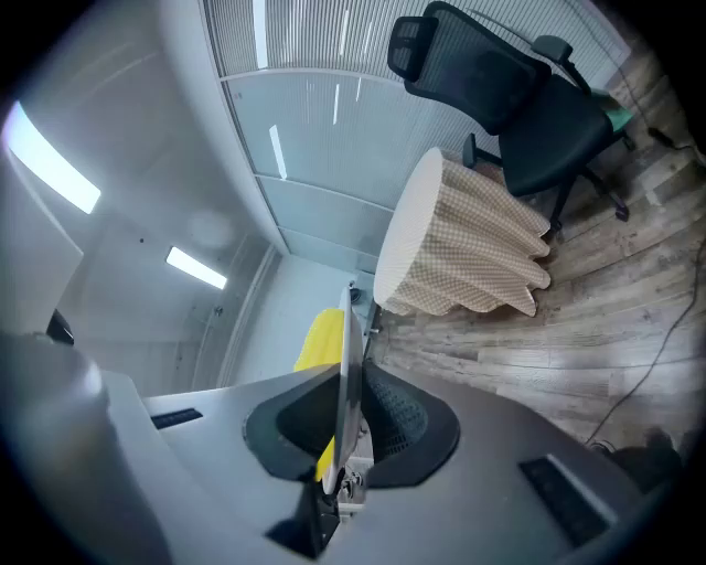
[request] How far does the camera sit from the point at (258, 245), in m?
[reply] 3.506 meters
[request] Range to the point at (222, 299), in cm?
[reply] 271.5 centimeters
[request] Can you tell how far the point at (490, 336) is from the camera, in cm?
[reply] 87.2 centimeters
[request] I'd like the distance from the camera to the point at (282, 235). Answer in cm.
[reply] 298.5 centimeters
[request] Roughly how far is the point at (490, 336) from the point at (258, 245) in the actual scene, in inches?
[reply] 166.7 inches
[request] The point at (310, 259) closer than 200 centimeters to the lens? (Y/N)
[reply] N
